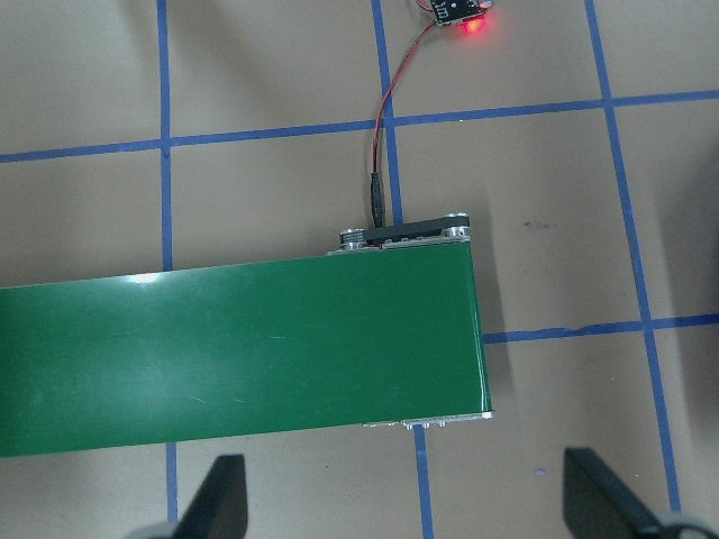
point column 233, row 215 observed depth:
534 mm.
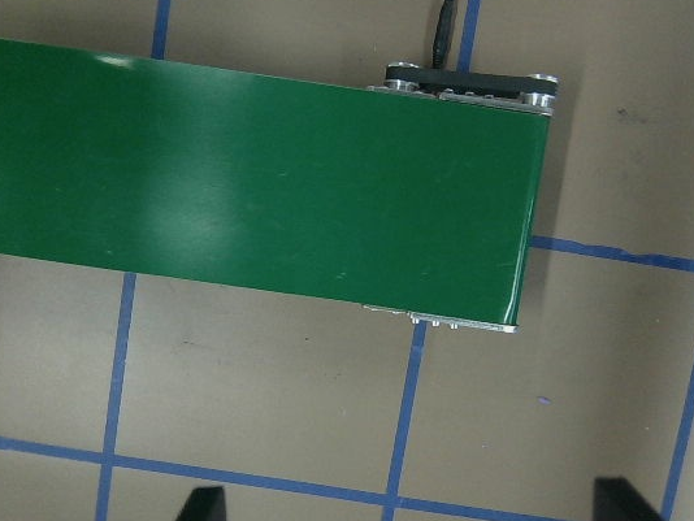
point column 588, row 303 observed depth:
491 mm.
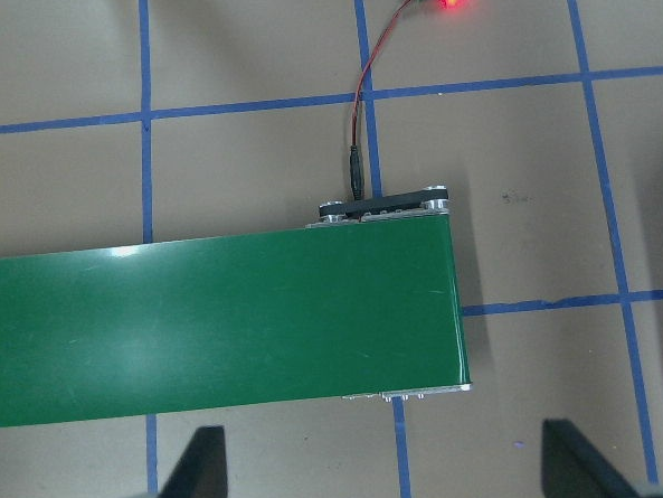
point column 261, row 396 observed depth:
439 mm.
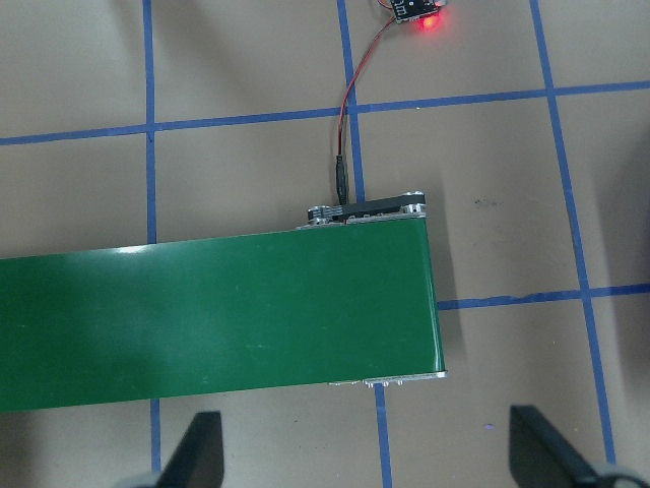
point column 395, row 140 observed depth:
540 mm.
